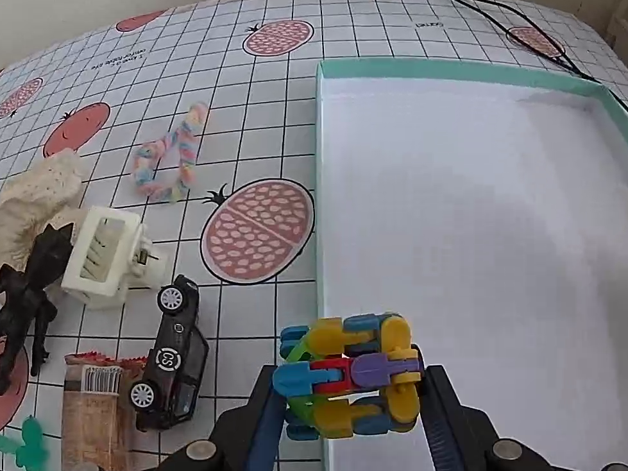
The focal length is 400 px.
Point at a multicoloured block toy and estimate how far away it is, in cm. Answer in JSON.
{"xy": [335, 360], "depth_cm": 10.2}
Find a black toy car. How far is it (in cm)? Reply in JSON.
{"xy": [163, 397], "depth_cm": 14.3}
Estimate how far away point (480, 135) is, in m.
0.24
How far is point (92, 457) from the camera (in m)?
0.13
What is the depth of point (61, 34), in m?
0.38
